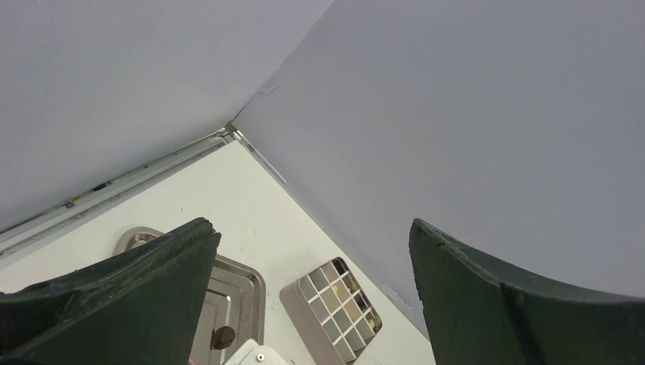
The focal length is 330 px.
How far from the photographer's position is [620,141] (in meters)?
0.608

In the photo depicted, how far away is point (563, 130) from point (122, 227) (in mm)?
805

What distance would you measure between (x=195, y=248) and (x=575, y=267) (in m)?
0.888

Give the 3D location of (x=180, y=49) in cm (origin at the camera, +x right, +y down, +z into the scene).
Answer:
(-16.7, -16.3, 39.0)

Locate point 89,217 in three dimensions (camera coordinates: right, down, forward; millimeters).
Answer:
(-344, 45, 484)

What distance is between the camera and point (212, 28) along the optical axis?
40.6 centimetres

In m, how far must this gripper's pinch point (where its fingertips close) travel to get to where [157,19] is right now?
0.284

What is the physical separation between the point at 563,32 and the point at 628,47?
0.102 metres

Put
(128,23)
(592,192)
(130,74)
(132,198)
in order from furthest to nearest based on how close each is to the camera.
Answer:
(592,192)
(132,198)
(130,74)
(128,23)

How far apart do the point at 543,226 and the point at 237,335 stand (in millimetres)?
675

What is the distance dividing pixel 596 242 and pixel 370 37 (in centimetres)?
65.4

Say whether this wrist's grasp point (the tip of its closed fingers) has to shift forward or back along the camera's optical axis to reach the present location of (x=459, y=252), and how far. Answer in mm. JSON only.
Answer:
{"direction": "back", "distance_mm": 50}

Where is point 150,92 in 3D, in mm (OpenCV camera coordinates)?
(-218, -121, 420)

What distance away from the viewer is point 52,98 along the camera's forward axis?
293 millimetres

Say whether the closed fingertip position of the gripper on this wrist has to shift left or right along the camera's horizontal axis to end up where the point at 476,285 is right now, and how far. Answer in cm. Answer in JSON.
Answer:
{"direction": "right", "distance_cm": 4.4}

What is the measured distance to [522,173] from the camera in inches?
27.20

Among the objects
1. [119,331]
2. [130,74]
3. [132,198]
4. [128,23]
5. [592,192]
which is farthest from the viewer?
[592,192]

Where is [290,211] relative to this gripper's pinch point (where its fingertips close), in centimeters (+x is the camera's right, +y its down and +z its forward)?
(-7.1, 4.4, 68.0)

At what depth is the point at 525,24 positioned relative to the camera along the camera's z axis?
0.580 m

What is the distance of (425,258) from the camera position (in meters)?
0.124

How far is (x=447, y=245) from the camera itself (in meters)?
0.106

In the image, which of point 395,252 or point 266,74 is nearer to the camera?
point 266,74

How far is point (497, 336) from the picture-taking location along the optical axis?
2.83 inches

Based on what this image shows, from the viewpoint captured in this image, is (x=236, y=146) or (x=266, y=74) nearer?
(x=266, y=74)

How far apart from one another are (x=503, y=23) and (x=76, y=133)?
689 millimetres

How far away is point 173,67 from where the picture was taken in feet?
1.348

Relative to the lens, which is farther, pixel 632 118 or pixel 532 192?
pixel 532 192
